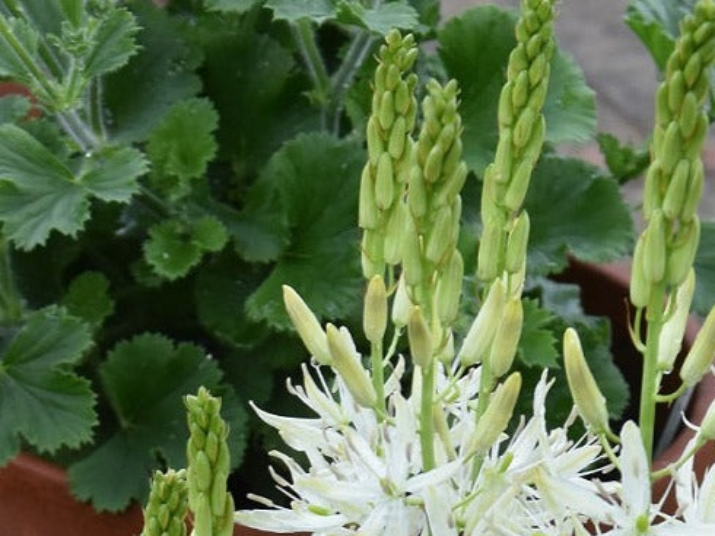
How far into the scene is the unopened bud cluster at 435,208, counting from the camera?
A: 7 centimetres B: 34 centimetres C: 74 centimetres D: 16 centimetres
C: 74 centimetres
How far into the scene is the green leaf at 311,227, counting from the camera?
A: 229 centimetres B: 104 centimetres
B: 104 centimetres
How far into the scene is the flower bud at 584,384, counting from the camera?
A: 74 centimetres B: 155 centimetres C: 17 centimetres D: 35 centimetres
A: 74 centimetres
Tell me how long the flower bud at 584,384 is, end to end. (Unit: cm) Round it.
3 centimetres
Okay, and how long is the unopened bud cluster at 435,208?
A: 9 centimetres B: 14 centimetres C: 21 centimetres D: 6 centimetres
D: 6 centimetres
